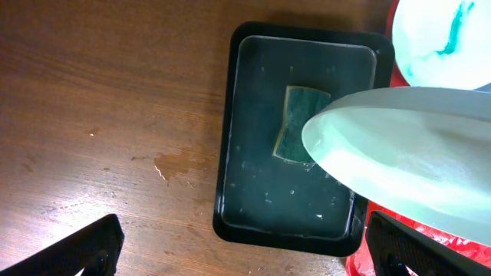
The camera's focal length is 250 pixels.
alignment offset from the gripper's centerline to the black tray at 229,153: Left: 23 millimeters and down: 96 millimeters.
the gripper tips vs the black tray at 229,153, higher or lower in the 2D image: Lower.
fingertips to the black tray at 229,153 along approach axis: 225 millimeters.
